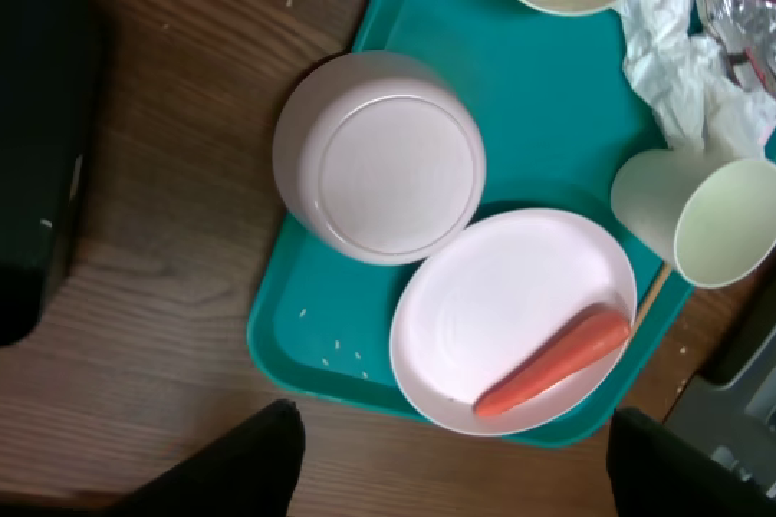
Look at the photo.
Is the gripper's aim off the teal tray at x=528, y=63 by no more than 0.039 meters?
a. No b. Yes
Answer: a. No
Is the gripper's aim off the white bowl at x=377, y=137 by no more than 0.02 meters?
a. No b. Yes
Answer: a. No
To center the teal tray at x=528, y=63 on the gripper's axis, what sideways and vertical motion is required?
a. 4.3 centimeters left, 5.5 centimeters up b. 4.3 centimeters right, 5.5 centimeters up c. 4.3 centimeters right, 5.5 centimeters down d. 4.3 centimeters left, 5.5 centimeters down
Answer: b. 4.3 centimeters right, 5.5 centimeters up
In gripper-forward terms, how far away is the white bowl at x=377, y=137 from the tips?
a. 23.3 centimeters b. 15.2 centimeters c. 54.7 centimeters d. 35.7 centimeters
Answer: b. 15.2 centimeters
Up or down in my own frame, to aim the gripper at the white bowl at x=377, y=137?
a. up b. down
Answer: a. up
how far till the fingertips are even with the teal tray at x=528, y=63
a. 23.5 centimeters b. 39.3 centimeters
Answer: a. 23.5 centimeters
